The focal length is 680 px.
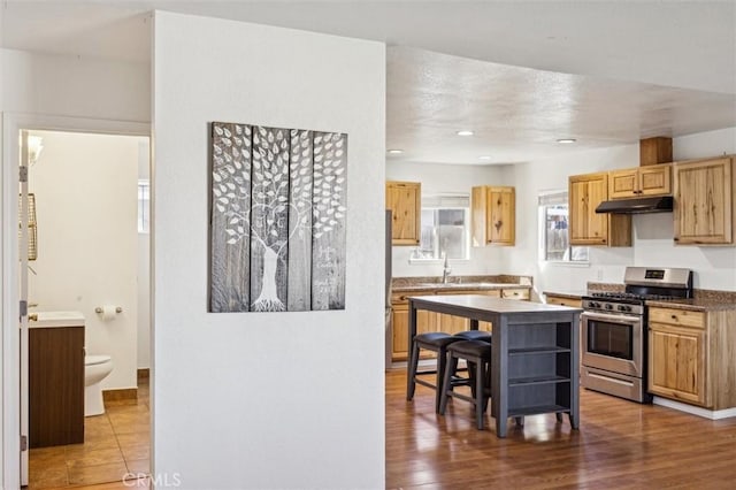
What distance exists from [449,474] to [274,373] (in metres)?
1.44

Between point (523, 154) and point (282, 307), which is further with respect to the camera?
point (523, 154)

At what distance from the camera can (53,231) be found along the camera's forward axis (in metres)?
5.62

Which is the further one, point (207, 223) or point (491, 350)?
point (491, 350)

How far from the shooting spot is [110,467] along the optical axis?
4129 mm

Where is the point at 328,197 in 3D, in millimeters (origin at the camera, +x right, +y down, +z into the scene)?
(-191, -230, 3289)

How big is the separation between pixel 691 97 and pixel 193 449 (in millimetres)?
3857

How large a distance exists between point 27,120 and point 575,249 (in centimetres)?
569

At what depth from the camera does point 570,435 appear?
486 centimetres

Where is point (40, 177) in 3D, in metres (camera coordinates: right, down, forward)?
(-2.67, -0.55, 5.56)

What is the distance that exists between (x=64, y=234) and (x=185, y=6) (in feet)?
11.1

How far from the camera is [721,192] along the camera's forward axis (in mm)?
5492

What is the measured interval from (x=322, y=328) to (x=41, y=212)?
3.40 m

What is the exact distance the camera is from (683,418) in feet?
17.6

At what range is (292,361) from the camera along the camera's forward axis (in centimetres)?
323

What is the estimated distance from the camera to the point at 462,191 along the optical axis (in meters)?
8.48

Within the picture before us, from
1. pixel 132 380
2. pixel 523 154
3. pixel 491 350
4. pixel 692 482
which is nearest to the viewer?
pixel 692 482

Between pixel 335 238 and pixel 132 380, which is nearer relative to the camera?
pixel 335 238

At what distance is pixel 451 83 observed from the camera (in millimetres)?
4227

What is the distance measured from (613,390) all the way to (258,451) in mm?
3978

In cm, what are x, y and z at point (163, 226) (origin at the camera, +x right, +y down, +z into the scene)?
(-90, -8, 300)

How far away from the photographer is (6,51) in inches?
141

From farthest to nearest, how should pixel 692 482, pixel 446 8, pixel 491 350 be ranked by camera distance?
pixel 491 350, pixel 692 482, pixel 446 8
